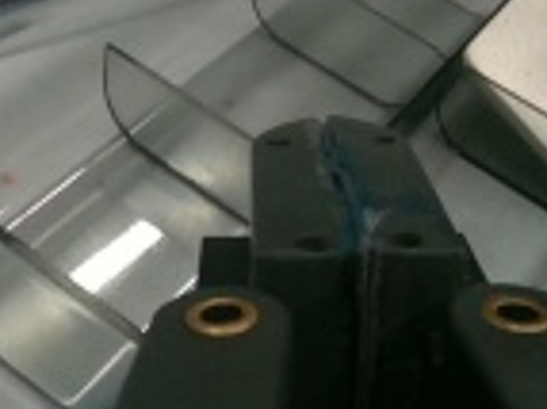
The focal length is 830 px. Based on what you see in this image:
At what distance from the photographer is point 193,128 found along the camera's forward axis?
20.9 centimetres

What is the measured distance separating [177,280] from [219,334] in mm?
105

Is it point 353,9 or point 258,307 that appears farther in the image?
point 353,9

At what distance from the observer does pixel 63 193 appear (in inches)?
7.42

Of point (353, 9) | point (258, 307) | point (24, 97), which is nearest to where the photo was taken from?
point (258, 307)

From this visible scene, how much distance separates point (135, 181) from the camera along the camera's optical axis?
0.640 feet

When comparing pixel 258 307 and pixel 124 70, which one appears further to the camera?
pixel 124 70

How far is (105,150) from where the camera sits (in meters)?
0.199

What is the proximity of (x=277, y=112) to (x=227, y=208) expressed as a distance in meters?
0.036

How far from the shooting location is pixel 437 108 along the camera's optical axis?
218 millimetres

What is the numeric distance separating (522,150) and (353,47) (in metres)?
0.059

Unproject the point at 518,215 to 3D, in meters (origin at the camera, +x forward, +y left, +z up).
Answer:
(0.214, -0.063, -0.003)

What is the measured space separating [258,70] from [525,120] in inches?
2.83

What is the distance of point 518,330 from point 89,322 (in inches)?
2.74

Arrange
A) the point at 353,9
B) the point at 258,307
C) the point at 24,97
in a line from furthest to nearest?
1. the point at 353,9
2. the point at 24,97
3. the point at 258,307

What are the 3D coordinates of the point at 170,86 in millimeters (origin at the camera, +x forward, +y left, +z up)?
(206, 25, 29)

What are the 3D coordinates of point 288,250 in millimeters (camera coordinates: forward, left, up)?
(86, -2, -5)

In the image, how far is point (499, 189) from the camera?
219mm

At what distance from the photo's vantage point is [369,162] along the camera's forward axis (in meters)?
0.104

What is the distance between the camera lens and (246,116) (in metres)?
0.216

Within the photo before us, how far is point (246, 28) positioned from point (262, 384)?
0.181 metres

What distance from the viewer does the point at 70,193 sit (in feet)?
0.620
